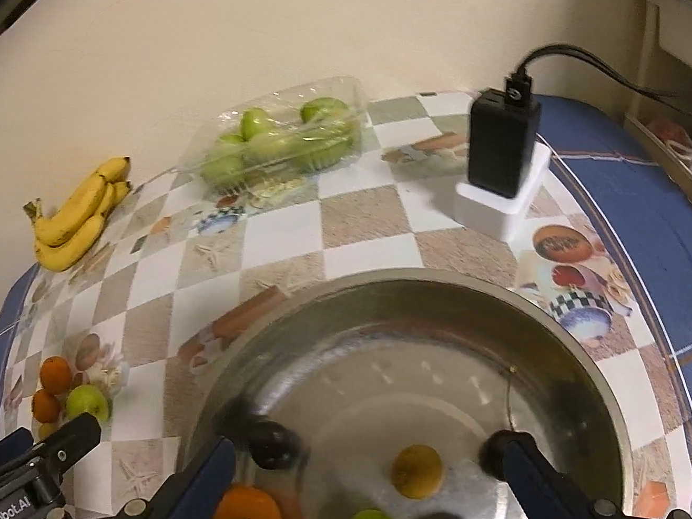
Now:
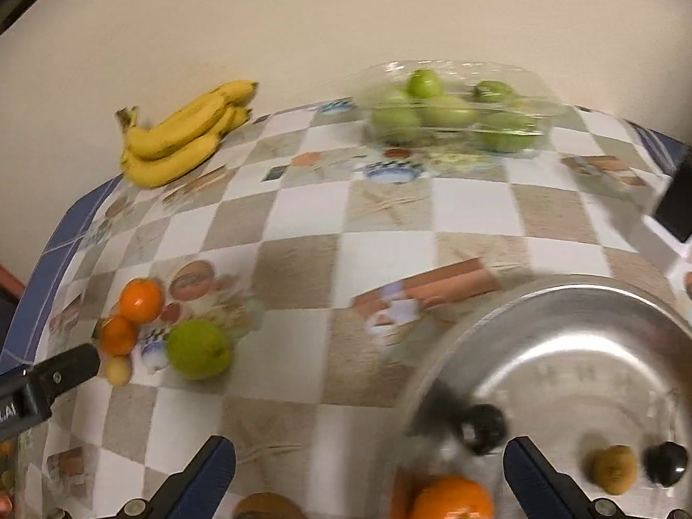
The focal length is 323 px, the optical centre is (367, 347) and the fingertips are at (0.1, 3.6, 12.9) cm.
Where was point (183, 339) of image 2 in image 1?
[74, 402]
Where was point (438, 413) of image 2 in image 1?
[230, 434]
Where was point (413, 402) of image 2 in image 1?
[193, 427]
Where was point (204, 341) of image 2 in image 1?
[85, 401]
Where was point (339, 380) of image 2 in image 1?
[173, 416]
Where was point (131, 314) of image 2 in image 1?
[49, 388]
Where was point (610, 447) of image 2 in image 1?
[405, 448]
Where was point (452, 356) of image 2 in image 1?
[221, 384]
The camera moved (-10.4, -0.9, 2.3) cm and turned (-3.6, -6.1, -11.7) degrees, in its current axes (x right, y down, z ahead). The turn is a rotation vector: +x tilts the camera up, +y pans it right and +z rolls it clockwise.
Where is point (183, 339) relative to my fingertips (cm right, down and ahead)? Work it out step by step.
Same point in image 1: (74, 402)
Lens distortion: too large to triangulate
Depth: about 17.9 cm
Right of the camera: about -11.5 cm
Down from the camera: about -0.5 cm
Offset = (right, down, depth) - fingertips = (-11.5, -0.5, 17.9) - (0.1, 3.6, 12.9) = (-11.6, -4.1, 5.0) cm
Is that point where the fingertips would close? no
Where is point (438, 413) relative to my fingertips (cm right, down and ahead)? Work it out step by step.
Same point in image 1: (230, 434)
Lens distortion: too large to triangulate
Depth: about 15.4 cm
Right of the camera: about 3.5 cm
Down from the camera: about 3.3 cm
Offset = (right, down, depth) - fingertips = (3.5, 3.3, 15.4) - (0.1, 3.6, 12.9) = (3.4, -0.3, 2.5) cm
Is that point where the fingertips would close? no
